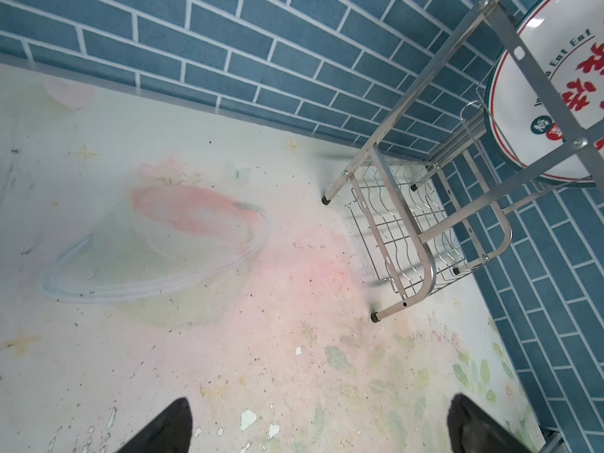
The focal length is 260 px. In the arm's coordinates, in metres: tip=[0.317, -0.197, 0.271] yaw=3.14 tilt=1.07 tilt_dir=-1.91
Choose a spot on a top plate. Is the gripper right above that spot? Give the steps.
Top plate: pixel (600, 46)
Where the gripper would land: (201, 404)
Offset right in the image ≈ 0.267 m
Offset up in the image ≈ 0.299 m
Image right, in the arm's axes = (cos(yaw), sin(yaw)) = (cos(3.14), sin(3.14)) = (-1.000, 0.002)
Image up, in the arm's axes = (-sin(yaw), cos(yaw)) = (-0.002, -1.000)
Move = offset right · image right + offset up · image up = 0.267 · (-1.000, 0.002) + 0.299 · (-0.002, -1.000) = (-0.268, -0.298) m
New position = tip + move = (0.317, -0.197) + (-0.268, -0.298) = (0.049, -0.495) m
Length of the move = √((-0.268)² + (-0.298)²) = 0.401 m
Lined up (within 0.02 m)? 0.401 ≥ 0.02, so no
